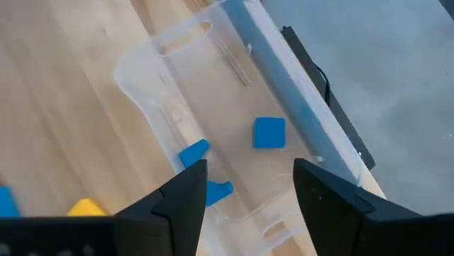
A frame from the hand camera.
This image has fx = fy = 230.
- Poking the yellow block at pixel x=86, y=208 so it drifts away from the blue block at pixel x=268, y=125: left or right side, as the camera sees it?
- right
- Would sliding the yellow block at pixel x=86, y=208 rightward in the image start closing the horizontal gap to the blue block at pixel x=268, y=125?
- yes
